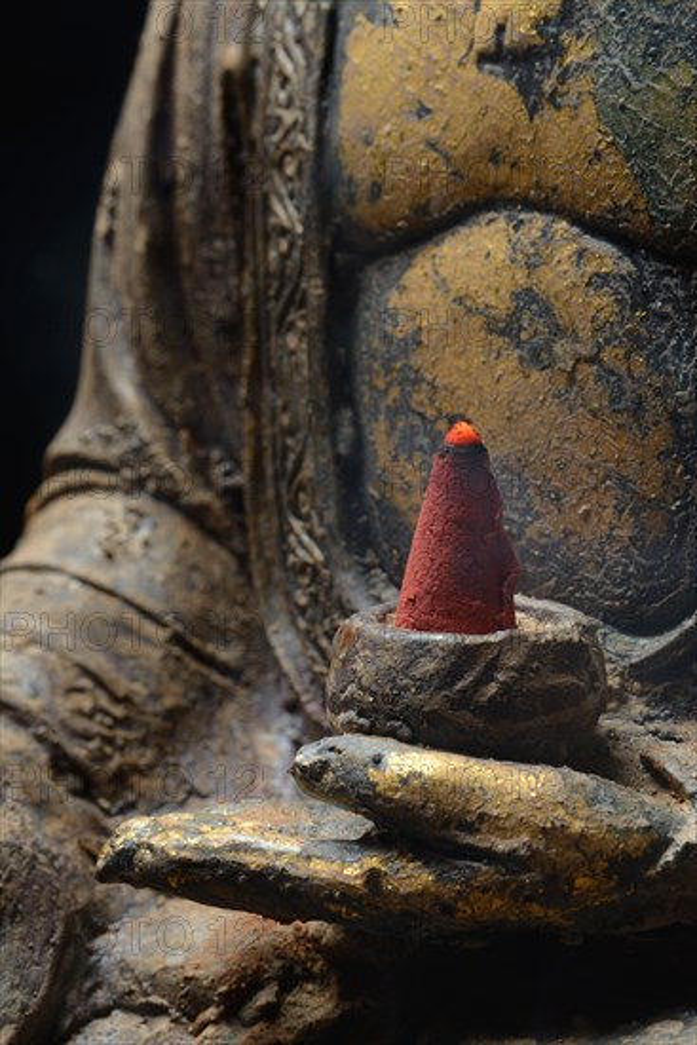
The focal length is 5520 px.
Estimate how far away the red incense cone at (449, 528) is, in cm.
67.1
